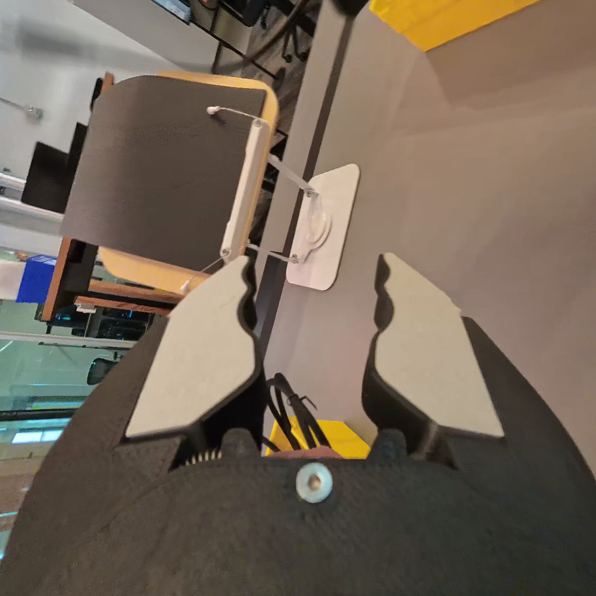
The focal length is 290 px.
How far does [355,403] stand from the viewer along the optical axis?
1.309 feet

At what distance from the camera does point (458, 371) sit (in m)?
0.071

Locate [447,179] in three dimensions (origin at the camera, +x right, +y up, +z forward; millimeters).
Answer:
(181, 144, 330)

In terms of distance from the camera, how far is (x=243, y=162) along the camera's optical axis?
1.375 ft

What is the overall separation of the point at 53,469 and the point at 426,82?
0.517m

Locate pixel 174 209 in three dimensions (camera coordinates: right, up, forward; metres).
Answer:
(-0.186, 0.138, 0.448)

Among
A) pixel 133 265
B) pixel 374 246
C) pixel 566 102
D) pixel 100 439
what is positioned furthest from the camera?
pixel 133 265

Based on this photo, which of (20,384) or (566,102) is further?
(20,384)

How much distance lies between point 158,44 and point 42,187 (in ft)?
16.942

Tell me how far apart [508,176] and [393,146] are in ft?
0.622

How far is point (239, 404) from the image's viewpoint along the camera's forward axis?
0.231 feet

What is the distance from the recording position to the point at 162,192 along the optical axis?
456mm

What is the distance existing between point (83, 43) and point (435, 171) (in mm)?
5103

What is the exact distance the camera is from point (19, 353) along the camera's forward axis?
16.700 ft

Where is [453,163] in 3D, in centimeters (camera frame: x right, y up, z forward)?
(18.8, 16.1, 32.6)

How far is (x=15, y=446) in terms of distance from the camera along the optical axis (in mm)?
3119

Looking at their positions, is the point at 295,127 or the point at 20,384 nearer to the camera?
the point at 295,127

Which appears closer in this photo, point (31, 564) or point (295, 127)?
point (31, 564)

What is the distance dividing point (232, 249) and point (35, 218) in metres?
4.486

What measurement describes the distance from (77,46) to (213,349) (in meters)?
5.254

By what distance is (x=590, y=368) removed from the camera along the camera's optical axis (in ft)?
0.675

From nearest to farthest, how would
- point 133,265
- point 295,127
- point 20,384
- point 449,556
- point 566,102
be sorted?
point 449,556
point 566,102
point 133,265
point 295,127
point 20,384

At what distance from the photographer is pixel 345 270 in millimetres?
463
